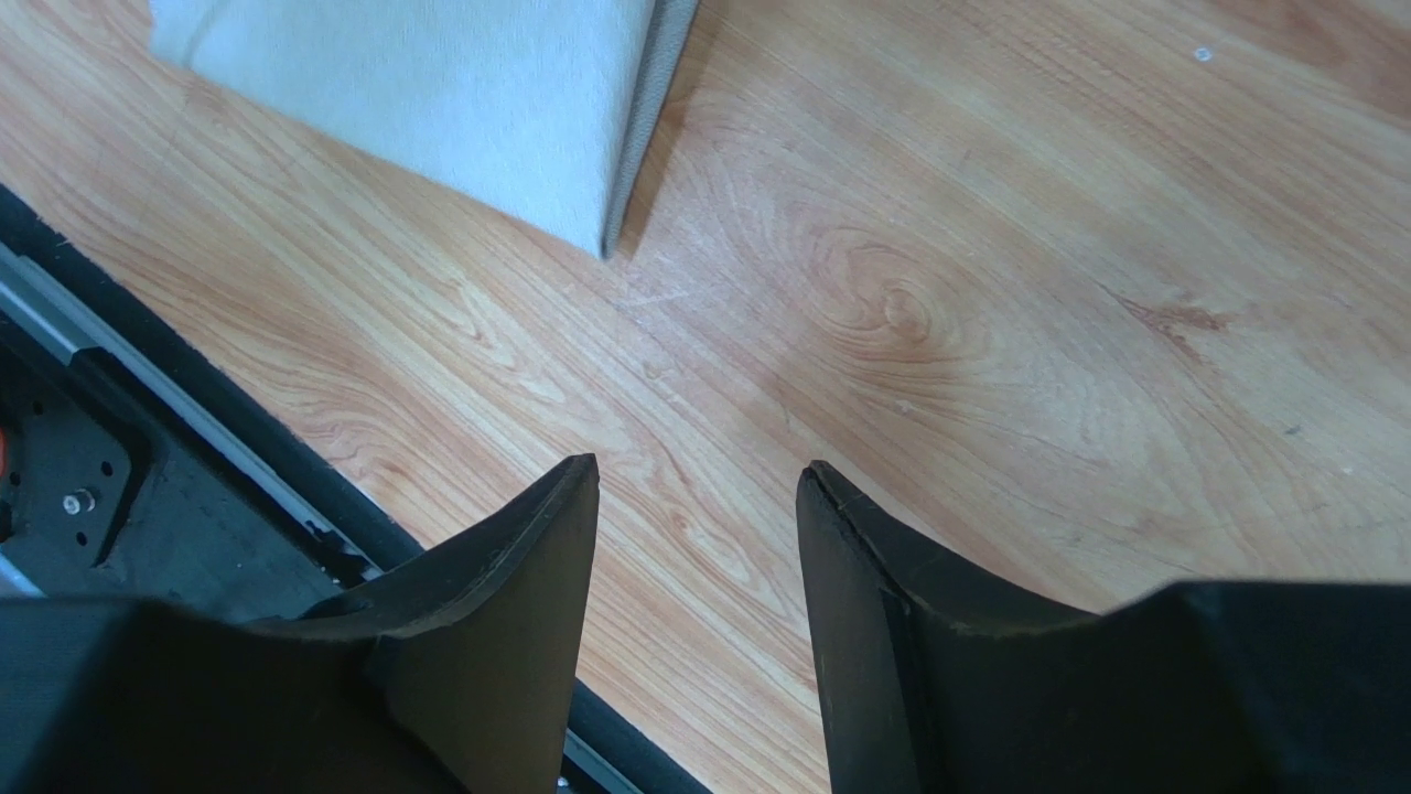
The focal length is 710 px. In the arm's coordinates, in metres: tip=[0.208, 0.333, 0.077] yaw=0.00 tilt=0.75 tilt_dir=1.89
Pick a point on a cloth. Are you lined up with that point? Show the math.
Cloth: at (497, 92)
Going straight down, the gripper lands at: (757, 416)
Error right in the image: about -0.077 m
Error up in the image: about 0.095 m
Image right, in the arm's axes = (cos(yaw), sin(yaw)) = (cos(0.00), sin(0.00)) = (1.000, 0.000)
Image up, in the arm's axes = (-sin(yaw), cos(yaw)) = (0.000, 1.000)
Move = error right * image right + error up * image up = -0.077 * (1.000, 0.000) + 0.095 * (0.000, 1.000) = (-0.077, 0.095) m
New position = tip + move = (0.208, 0.333) + (-0.077, 0.095) = (0.131, 0.428) m
Length of the move = sqrt((-0.077)^2 + 0.095^2) = 0.122 m
Lined up (within 0.02 m)? 0.122 >= 0.02, so no
